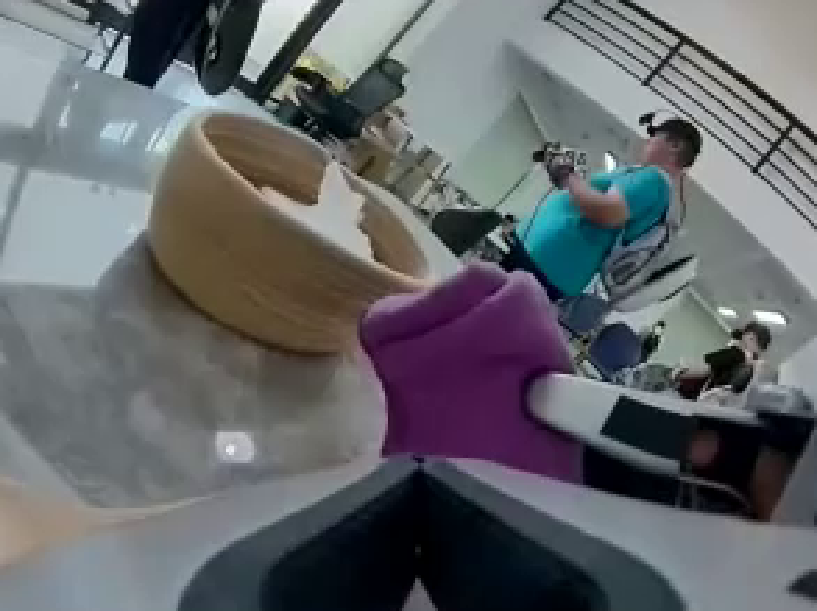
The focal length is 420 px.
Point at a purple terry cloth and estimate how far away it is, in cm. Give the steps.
Pixel: (458, 347)
Edge pixels: (382, 386), (573, 367)
Apparent span = sqrt((573 - 382)**2 + (386 - 367)**2) = 192 px
Real span ~ 10.1 cm
Depth = focal length * real span / apparent span = 420 * 10.1 / 192 = 22.1 cm
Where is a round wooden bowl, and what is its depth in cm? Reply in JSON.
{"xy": [260, 274], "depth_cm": 23.6}
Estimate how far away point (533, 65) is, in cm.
508.0
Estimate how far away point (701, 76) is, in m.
3.824
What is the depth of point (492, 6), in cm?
413.7
